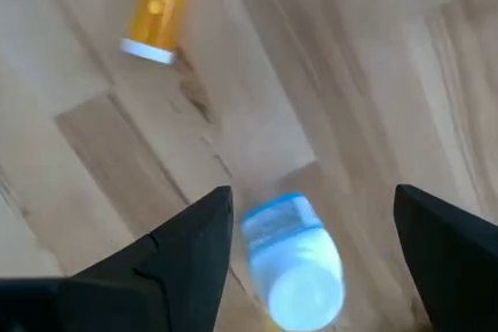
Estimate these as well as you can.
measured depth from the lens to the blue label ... 7.1 inches.
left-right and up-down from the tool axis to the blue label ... 0.2 inches to the left, then 2.5 inches down.
